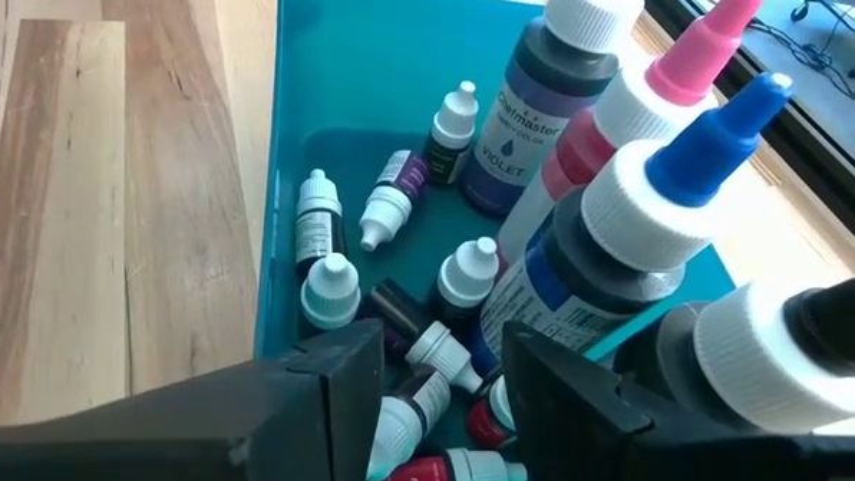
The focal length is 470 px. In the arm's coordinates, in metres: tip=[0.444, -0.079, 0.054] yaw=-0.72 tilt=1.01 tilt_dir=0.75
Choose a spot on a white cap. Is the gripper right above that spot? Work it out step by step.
White cap: at (792, 397)
Going straight down, the gripper lands at: (422, 392)
Error right in the picture: about 0.052 m
Error up in the picture: about -0.023 m
Picture right, in the arm's axes = (cos(yaw), sin(yaw)) = (cos(-0.72), sin(-0.72)) = (0.752, -0.659)
Picture up, in the arm's axes = (-sin(yaw), cos(yaw)) = (0.659, 0.752)
Move = error right * picture right + error up * picture up = 0.052 * (0.752, -0.659) + (-0.023) * (0.659, 0.752) = (0.024, -0.052) m
New position = tip + move = (0.444, -0.079) + (0.024, -0.052) = (0.468, -0.131) m
Distance to move = sqrt(0.024^2 + (-0.052)^2) = 0.057 m
Lined up (within 0.02 m)? 0.057 >= 0.02, so no
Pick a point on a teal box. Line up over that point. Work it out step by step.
Teal box: at (375, 56)
Going straight down, the gripper lands at: (422, 392)
Error right in the picture: about -0.022 m
Error up in the picture: about 0.133 m
Picture right, in the arm's axes = (cos(yaw), sin(yaw)) = (cos(-0.72), sin(-0.72)) = (0.752, -0.659)
Picture up, in the arm's axes = (-sin(yaw), cos(yaw)) = (0.659, 0.752)
Move = error right * picture right + error up * picture up = -0.022 * (0.752, -0.659) + 0.133 * (0.659, 0.752) = (0.071, 0.115) m
New position = tip + move = (0.444, -0.079) + (0.071, 0.115) = (0.515, 0.036) m
Distance to move = sqrt(0.071^2 + 0.115^2) = 0.135 m
Lined up already (within 0.02 m)? 0.135 >= 0.02, so no
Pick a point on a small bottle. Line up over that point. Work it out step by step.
Small bottle: at (445, 152)
Going straight down, the gripper lands at: (422, 392)
Error right in the picture: about 0.012 m
Error up in the picture: about 0.103 m
Picture right, in the arm's axes = (cos(yaw), sin(yaw)) = (cos(-0.72), sin(-0.72)) = (0.752, -0.659)
Picture up, in the arm's axes = (-sin(yaw), cos(yaw)) = (0.659, 0.752)
Move = error right * picture right + error up * picture up = 0.012 * (0.752, -0.659) + 0.103 * (0.659, 0.752) = (0.077, 0.070) m
New position = tip + move = (0.444, -0.079) + (0.077, 0.070) = (0.521, -0.009) m
Distance to move = sqrt(0.077^2 + 0.070^2) = 0.104 m
Lined up already (within 0.02 m)? 0.104 >= 0.02, so no
